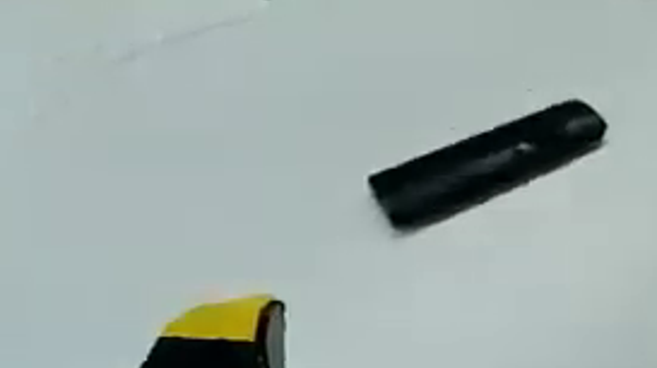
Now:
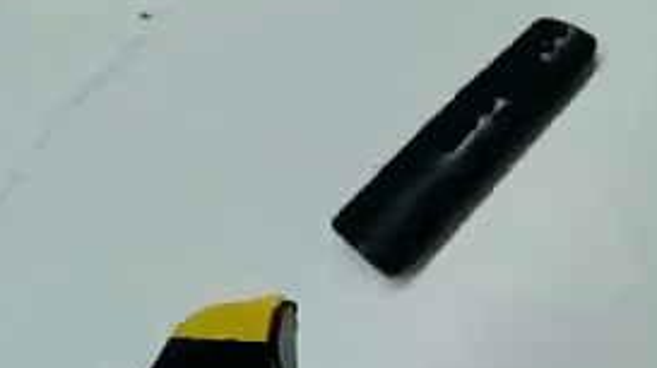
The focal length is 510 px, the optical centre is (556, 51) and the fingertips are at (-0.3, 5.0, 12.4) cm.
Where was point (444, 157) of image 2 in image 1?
[474, 161]
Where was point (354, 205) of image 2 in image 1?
[393, 172]
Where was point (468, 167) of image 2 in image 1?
[489, 175]
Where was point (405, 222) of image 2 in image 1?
[434, 194]
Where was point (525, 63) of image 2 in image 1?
[551, 125]
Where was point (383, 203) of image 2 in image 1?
[417, 177]
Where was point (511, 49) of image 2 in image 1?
[543, 112]
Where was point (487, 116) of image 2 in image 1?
[511, 149]
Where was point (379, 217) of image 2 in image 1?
[408, 185]
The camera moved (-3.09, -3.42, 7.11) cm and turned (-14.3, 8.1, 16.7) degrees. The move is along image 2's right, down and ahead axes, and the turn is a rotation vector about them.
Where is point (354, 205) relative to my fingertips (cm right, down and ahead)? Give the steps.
Same point in image 1: (393, 172)
Lens distortion: large, but it has little effect on this depth
With the camera's turn undone = (393, 172) rotated by (14.3, -8.1, -16.7) degrees = (343, 99)
Shift in y = 99 − 205 = -106 px
Pixels from centre = 99 − 51 = 48 px
Depth = (focal length × move down − pixels from centre × move ahead) / shift = (510 × (-3.42) − 48 × 7.11) / (-106) = (-1744.2 − 341.28) / (-106) = -2085.48 / (-106) = 19.7 cm
Right of the camera ≈ -8.5 cm
Down from the camera ≈ 6.5 cm
Offset = (right, down, depth) − fingertips = (-8.5, 6.5, 19.7) − (-0.3, 5.0, 12.4) = (-8.2, 1.5, 7.3) cm
Between the fingers? no
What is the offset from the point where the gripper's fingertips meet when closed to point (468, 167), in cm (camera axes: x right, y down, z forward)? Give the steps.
Same point in image 1: (489, 175)
Lens distortion: small
With the camera's turn undone = (489, 175) rotated by (14.3, -8.1, -16.7) degrees = (438, 73)
Shift in y = 73 − 167 = -94 px
Pixels from centre = 73 − 51 = 22 px
Depth = (focal length × move down − pixels from centre × move ahead) / shift = (510 × (-3.42) − 22 × 7.11) / (-94) = (-1744.2 − 156.42) / (-94) = -1900.62 / (-94) = 20.2 cm
Right of the camera ≈ -3.6 cm
Down from the camera ≈ 4.7 cm
Offset = (right, down, depth) − fingertips = (-3.6, 4.7, 20.2) − (-0.3, 5.0, 12.4) = (-3.3, -0.3, 7.8) cm
Between the fingers? no
